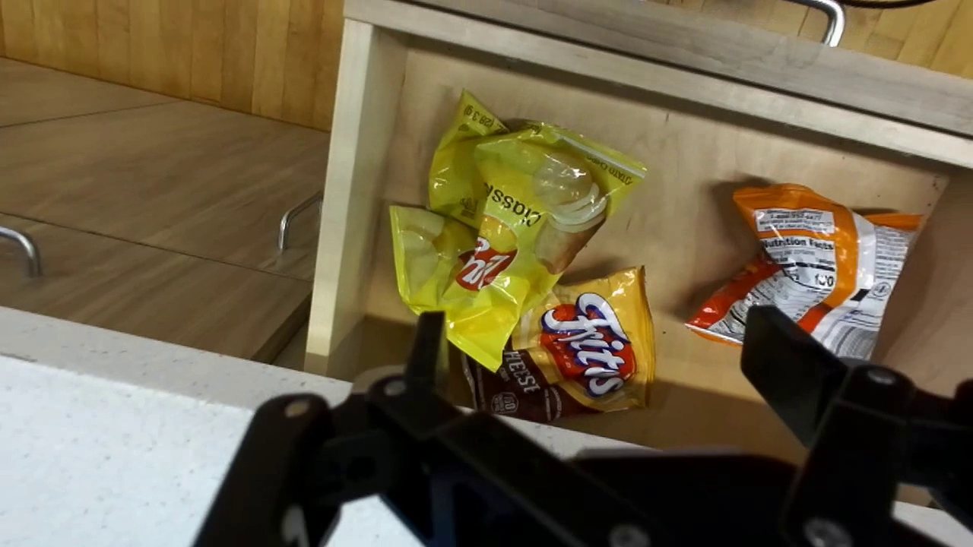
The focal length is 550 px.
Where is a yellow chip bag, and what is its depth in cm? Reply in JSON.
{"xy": [532, 183], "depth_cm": 31.6}
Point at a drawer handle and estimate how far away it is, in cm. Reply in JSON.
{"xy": [8, 232], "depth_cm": 35.2}
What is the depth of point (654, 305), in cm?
38.4
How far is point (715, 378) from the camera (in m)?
0.400
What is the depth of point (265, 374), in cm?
27.1
